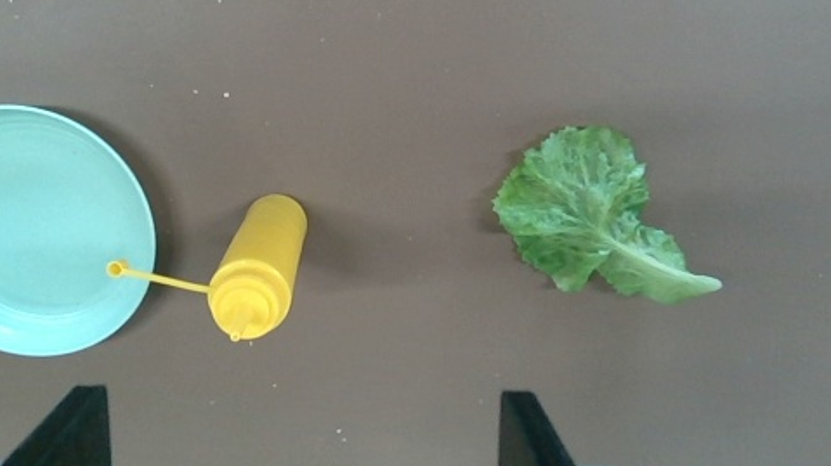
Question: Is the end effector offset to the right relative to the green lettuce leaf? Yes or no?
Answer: No.

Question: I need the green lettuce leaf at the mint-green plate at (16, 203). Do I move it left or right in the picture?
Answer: Left.

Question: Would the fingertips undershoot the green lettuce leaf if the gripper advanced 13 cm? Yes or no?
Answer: Yes.

